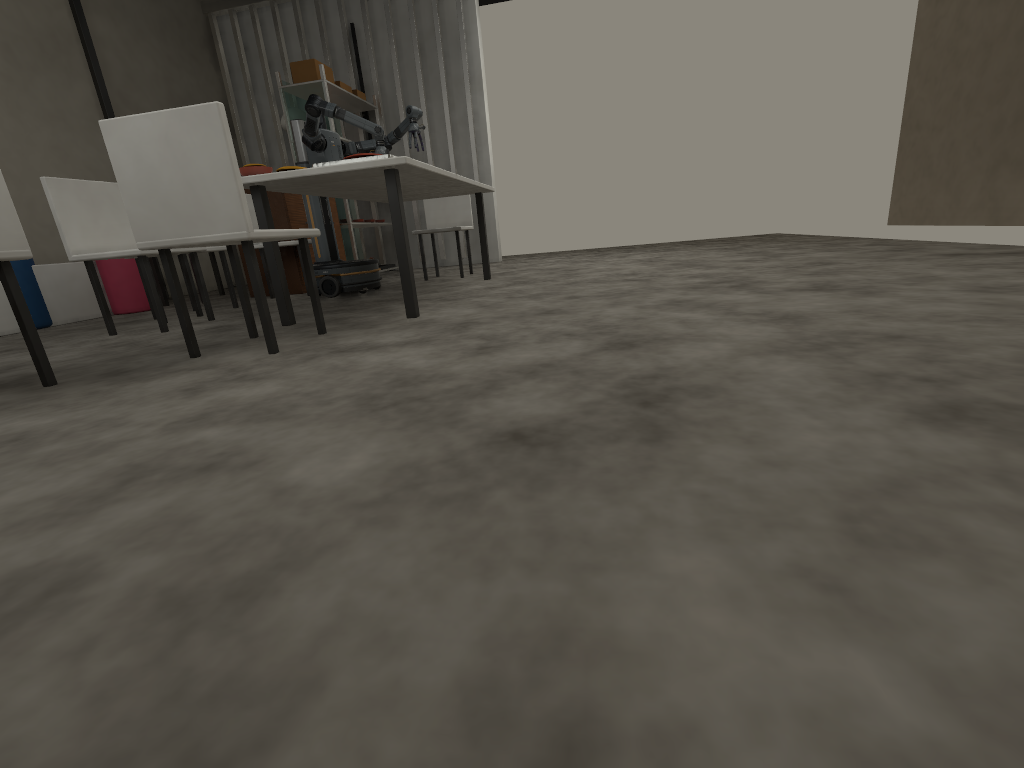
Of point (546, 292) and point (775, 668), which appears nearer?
point (775, 668)

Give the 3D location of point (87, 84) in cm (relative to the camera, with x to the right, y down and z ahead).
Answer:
(-406.8, -287.0, 460.9)

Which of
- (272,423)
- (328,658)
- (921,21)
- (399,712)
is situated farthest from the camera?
(921,21)

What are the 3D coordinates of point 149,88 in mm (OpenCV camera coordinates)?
(-3959, -3227, 5253)

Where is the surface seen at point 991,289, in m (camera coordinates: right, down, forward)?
(1.858, -0.366, 1.864)

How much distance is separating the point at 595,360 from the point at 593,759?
1.109 metres

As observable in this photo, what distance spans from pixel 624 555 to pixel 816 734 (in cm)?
23.8

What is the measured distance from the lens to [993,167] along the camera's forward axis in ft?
16.039

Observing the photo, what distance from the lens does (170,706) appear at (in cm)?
42.9

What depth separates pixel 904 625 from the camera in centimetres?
44.2

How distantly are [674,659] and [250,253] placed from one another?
74.36 inches

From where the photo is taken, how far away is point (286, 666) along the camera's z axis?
0.459m

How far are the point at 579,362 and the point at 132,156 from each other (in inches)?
67.72

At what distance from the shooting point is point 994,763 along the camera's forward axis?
330mm

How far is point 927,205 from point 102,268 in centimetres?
873.5

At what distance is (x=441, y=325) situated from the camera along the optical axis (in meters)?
2.180

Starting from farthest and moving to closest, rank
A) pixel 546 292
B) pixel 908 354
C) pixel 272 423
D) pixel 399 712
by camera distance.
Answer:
pixel 546 292 → pixel 908 354 → pixel 272 423 → pixel 399 712

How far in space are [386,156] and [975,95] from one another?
6.465m

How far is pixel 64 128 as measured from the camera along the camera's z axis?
4397mm

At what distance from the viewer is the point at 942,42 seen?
218.13 inches

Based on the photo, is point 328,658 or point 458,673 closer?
point 458,673

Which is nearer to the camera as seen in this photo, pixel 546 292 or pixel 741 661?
pixel 741 661

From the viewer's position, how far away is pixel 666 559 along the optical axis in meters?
0.556
